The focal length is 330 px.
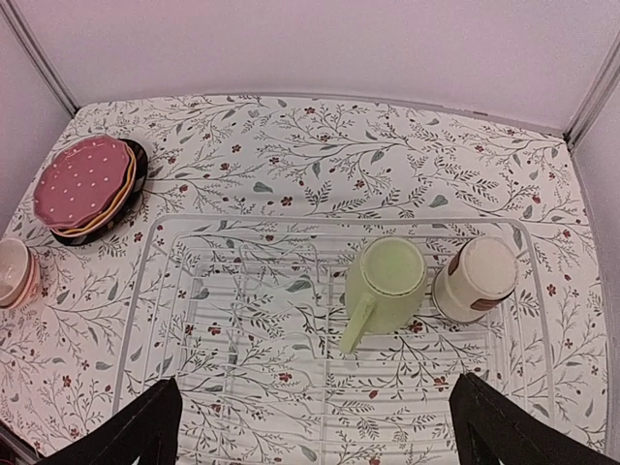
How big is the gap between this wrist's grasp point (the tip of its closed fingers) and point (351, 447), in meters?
0.285

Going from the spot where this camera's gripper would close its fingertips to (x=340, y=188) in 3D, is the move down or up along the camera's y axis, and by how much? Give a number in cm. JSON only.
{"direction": "up", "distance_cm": 11.3}

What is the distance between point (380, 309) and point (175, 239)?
315mm

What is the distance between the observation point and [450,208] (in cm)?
43.9

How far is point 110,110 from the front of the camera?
62.9cm

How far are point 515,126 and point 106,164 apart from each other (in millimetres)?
739

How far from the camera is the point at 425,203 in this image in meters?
0.446

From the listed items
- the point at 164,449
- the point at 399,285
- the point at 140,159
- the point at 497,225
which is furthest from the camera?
the point at 140,159

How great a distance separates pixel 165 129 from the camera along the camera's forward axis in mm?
568

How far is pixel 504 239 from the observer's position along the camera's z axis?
0.409m

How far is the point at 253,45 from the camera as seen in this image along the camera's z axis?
1.685ft

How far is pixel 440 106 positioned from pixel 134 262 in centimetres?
58.6

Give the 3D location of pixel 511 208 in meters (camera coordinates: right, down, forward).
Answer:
(0.300, -0.033, 0.431)

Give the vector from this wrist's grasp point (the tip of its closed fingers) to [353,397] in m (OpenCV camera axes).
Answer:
(0.045, 0.134, 0.241)

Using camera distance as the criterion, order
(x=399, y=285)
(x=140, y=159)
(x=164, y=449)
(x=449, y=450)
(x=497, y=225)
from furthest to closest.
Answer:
1. (x=140, y=159)
2. (x=497, y=225)
3. (x=449, y=450)
4. (x=399, y=285)
5. (x=164, y=449)

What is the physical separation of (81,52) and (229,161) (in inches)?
18.57

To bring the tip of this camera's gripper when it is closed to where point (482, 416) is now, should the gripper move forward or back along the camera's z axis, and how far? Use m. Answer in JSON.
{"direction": "back", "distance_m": 0.020}

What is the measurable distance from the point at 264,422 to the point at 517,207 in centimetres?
45.4

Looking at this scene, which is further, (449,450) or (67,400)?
(67,400)

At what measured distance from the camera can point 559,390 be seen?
0.301 meters

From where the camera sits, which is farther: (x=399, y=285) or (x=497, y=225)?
(x=497, y=225)

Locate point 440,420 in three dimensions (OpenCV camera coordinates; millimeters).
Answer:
(145, 214, 310)

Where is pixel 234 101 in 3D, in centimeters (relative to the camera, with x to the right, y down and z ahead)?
(-14.6, -24.7, 58.6)

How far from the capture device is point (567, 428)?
0.904 feet

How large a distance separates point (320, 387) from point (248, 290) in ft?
0.486

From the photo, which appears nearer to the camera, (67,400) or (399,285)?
(399,285)

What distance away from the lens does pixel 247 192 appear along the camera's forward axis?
478 mm
